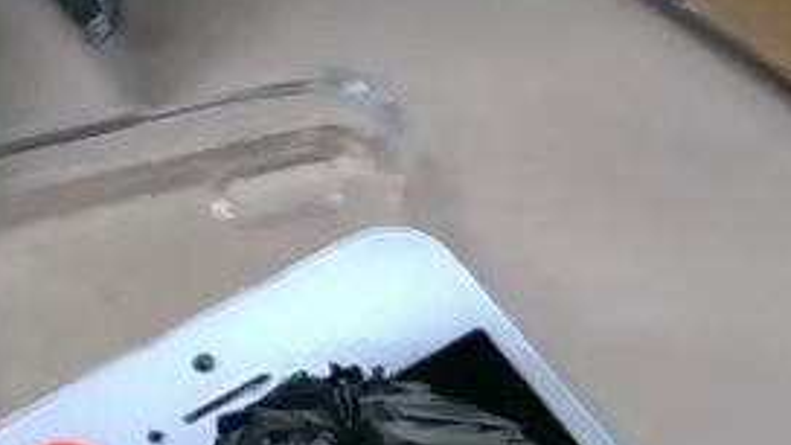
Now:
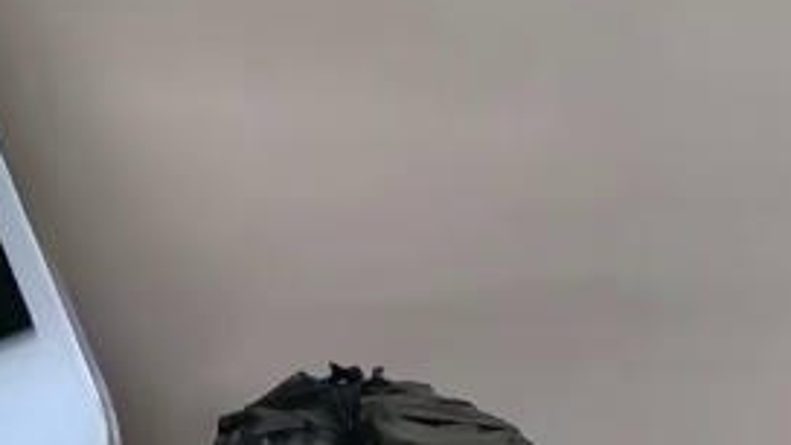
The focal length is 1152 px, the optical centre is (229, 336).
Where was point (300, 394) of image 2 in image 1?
on the gripper
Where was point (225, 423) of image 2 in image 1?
on the gripper
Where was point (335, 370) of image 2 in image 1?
on the gripper
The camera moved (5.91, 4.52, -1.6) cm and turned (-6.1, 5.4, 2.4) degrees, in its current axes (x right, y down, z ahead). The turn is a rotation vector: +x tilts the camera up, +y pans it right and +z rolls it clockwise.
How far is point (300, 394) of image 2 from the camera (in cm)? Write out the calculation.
In image 1: it moves with the camera, so can't triangulate
Depth ≈ 8.9 cm
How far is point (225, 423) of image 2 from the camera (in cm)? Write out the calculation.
In image 1: it moves with the camera, so can't triangulate
Depth ≈ 8.8 cm
